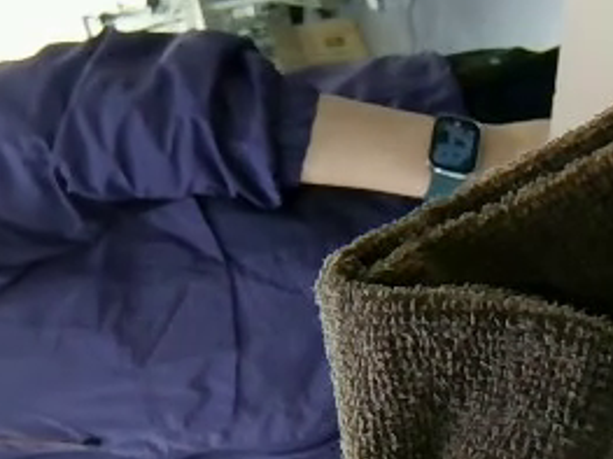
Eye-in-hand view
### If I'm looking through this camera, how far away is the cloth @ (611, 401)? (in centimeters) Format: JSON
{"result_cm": 10.6}

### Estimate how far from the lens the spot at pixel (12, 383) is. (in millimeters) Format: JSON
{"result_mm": 675}

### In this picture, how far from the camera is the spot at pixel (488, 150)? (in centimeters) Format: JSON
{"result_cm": 60.3}

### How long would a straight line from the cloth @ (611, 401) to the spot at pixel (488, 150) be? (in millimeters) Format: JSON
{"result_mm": 512}

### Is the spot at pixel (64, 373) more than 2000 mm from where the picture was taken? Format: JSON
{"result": false}

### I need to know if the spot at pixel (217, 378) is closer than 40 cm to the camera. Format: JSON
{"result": false}

